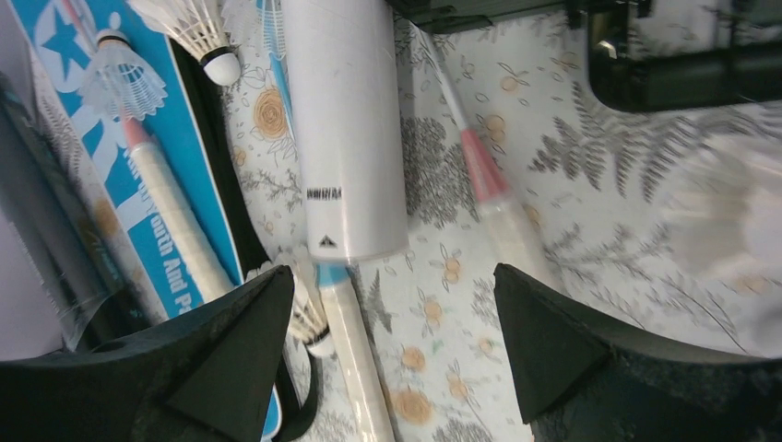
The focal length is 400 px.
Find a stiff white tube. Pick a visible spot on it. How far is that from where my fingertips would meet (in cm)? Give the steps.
Where the fingertips would meet: pixel (392, 274), depth ~ 14.9 cm
Stiff white tube: pixel (337, 295), depth ~ 29.1 cm
Forward = object depth - fingertip depth = 29.1 - 14.9 = 14.2 cm
Right of the fingertips ~ -4.1 cm
Down from the fingertips ~ 3.3 cm
Total distance = sqrt(forward**2 + right**2 + down**2) = sqrt(14.2**2 + (-4.1)**2 + 3.3**2) = 15.1 cm
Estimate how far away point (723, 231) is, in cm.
20.2
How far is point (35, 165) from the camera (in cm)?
44.4
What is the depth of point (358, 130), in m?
0.22
